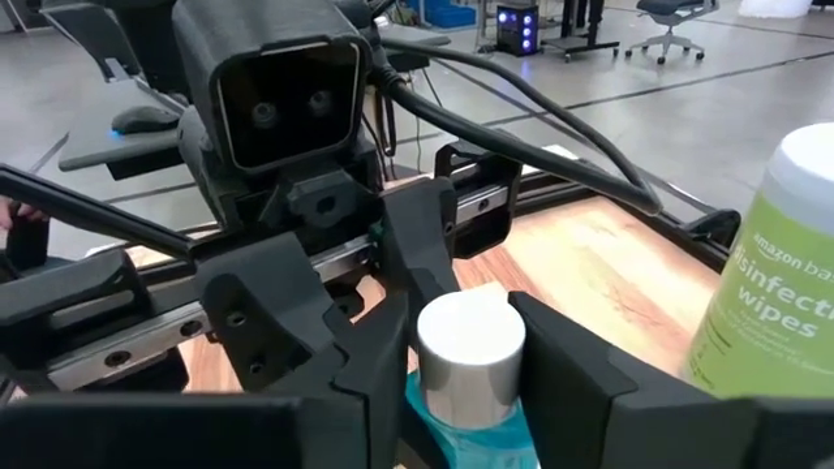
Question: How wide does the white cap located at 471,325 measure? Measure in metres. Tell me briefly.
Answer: About 0.021 m across.

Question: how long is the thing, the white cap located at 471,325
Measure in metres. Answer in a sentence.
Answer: I make the white cap located at 471,325 about 0.030 m.

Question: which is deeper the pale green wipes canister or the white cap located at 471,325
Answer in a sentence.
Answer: The pale green wipes canister is further away.

